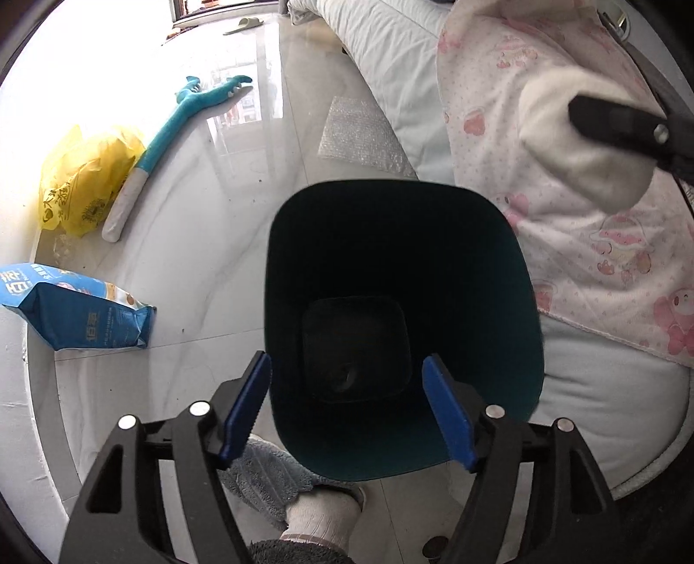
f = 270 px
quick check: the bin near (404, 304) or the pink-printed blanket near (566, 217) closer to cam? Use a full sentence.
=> Of the two, the bin near (404, 304) and the pink-printed blanket near (566, 217), the one nearest the camera is the pink-printed blanket.
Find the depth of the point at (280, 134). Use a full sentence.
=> The distance between the lens and the point at (280, 134) is 58.2 centimetres.
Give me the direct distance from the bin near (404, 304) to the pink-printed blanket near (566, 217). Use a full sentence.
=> The pink-printed blanket near (566, 217) lies at a distance from the bin near (404, 304) of about 31.0 centimetres.
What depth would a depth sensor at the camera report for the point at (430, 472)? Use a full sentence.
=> The distance from the camera to the point at (430, 472) is 38.8 centimetres.
